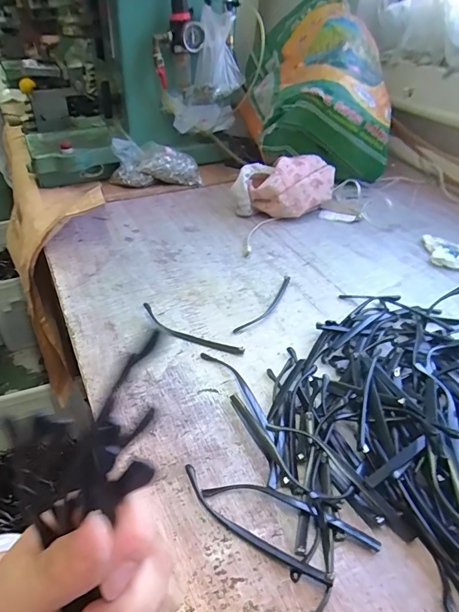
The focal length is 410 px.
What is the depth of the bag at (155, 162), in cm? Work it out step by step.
Endpoints: (112, 174), (201, 184)
True size ≈ 17.5 cm
Size in the image = √((201 − 112)² + (184 − 174)²) = 90 px
Depth = focal length × true size / size in the image = 410 × 17.5 / 90 = 79.7 cm
